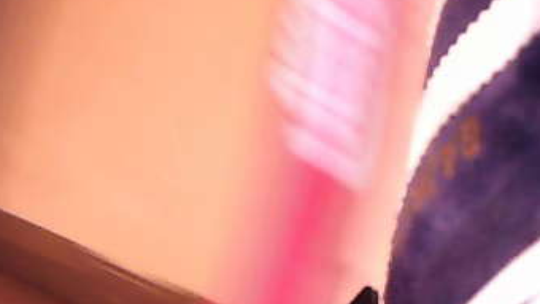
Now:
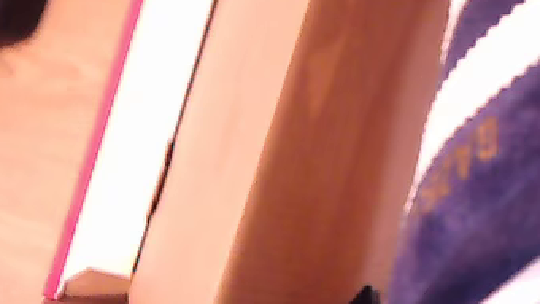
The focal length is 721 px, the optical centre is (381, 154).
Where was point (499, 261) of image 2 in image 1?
moved
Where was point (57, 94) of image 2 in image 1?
out of view
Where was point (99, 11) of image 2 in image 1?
out of view
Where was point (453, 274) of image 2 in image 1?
moved
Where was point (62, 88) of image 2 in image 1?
out of view
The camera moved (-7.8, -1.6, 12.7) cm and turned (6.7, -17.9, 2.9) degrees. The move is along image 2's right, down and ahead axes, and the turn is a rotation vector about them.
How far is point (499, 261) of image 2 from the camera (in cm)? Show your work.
Match in image 1: it moved, so can't triangulate
Depth by eye: about 7.7 cm
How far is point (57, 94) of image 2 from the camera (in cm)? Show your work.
Match in image 1: out of view, so can't triangulate
Depth by eye: about 50.3 cm
